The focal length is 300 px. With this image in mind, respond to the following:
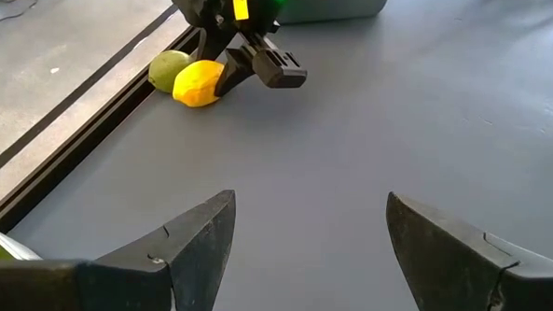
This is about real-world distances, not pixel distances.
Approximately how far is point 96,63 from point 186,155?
6.264ft

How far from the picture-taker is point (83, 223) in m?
0.312

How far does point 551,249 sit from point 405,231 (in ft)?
0.921

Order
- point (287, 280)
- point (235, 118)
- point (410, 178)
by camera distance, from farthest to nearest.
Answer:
point (235, 118)
point (410, 178)
point (287, 280)

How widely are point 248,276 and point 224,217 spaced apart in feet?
0.658

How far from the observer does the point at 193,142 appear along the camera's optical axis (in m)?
0.354

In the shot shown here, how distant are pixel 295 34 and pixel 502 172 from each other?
312 mm

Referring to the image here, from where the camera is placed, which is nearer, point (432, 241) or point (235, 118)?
point (432, 241)

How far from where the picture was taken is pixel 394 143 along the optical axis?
1.093ft

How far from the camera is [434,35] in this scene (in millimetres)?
416

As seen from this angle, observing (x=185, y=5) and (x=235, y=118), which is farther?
(x=235, y=118)

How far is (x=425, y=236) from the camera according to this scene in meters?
0.080

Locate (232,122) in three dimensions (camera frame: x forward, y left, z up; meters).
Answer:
(0.365, 0.053, 0.039)

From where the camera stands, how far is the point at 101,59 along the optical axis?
188.8 cm

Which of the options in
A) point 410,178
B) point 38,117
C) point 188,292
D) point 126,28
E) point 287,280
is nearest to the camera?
point 188,292

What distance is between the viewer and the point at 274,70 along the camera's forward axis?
27.8 cm

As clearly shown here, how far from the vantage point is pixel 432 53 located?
40.0cm

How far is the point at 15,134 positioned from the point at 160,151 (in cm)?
178.9

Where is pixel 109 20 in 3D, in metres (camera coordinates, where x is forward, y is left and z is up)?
(2.115, 1.175, 0.952)

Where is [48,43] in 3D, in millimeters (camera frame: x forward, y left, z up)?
(2012, 1526, 751)

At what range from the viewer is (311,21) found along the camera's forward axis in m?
0.441

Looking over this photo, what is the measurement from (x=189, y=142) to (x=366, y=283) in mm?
239

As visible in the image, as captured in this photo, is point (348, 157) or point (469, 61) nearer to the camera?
point (348, 157)
